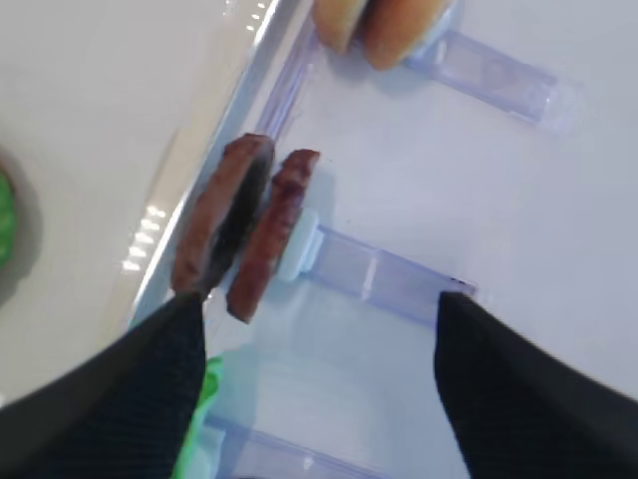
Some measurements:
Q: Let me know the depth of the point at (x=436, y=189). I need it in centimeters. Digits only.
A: 30.9
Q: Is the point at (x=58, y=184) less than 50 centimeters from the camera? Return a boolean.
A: true
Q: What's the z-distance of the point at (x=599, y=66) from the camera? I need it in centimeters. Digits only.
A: 32.0
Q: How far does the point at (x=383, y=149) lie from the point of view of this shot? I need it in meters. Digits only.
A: 0.307
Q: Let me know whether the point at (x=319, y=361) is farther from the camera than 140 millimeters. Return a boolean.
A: true
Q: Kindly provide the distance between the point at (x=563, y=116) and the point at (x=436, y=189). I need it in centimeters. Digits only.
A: 9.6
